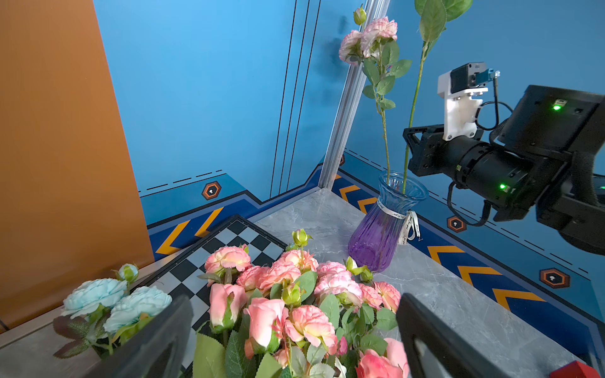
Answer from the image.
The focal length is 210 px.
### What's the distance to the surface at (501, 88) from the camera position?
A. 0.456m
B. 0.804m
A.

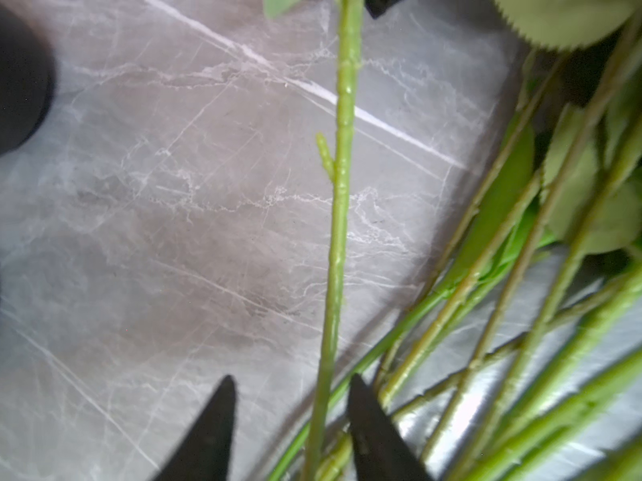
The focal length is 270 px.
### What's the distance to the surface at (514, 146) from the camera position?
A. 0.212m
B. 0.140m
B.

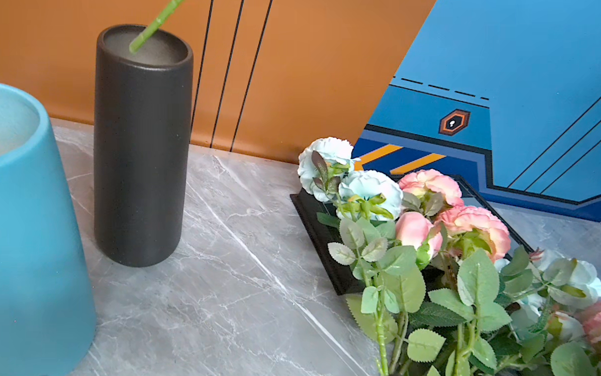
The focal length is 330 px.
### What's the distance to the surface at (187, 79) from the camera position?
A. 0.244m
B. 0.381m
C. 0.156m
A.

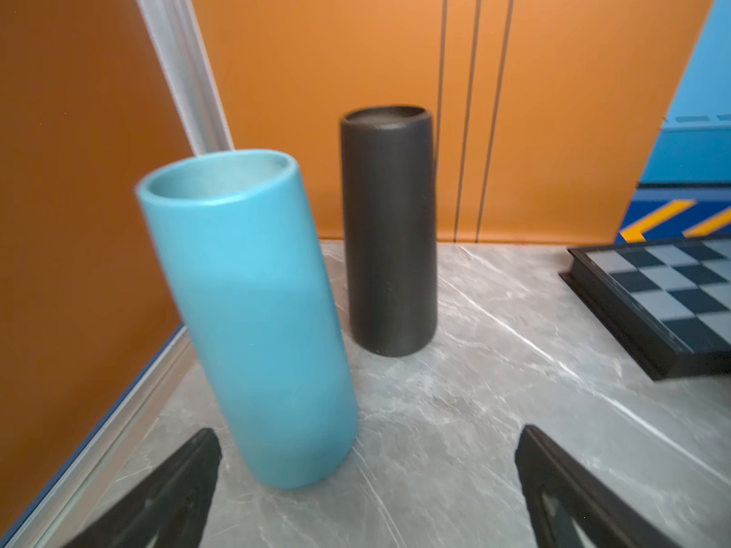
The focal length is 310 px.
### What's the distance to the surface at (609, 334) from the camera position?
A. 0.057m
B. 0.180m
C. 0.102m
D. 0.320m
D.

